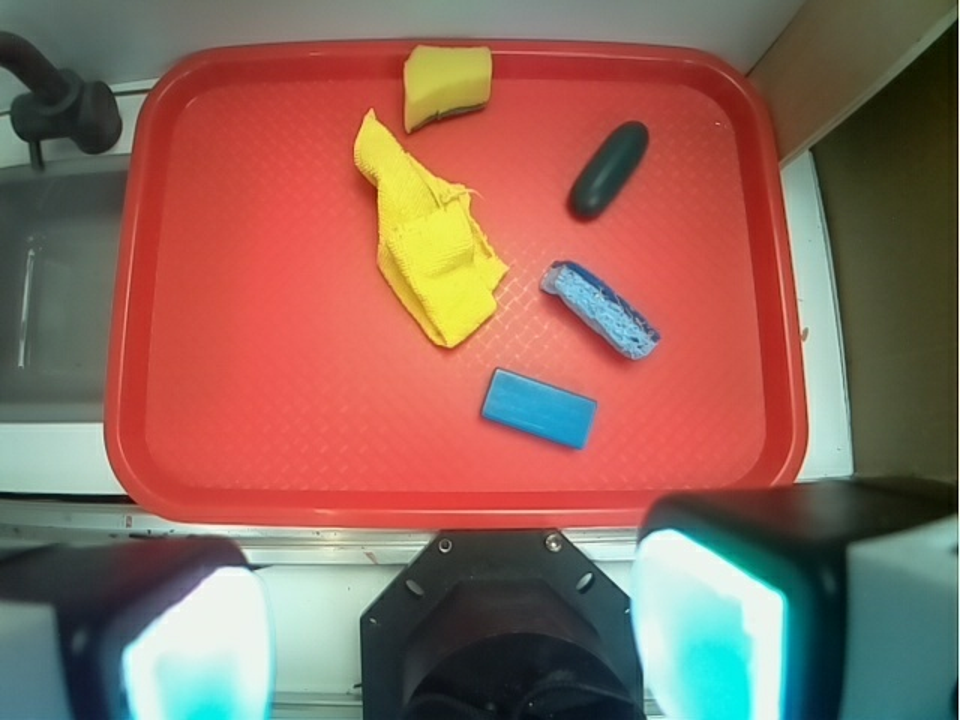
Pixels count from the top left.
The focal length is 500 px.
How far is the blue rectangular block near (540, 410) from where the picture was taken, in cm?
27.9 centimeters
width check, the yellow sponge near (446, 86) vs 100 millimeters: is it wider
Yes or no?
no
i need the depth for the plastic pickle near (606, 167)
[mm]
291 millimeters
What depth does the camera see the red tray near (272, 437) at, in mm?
285 millimeters
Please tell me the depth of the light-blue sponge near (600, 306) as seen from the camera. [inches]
11.0 inches
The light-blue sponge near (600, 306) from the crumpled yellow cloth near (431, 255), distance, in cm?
10.0 centimeters
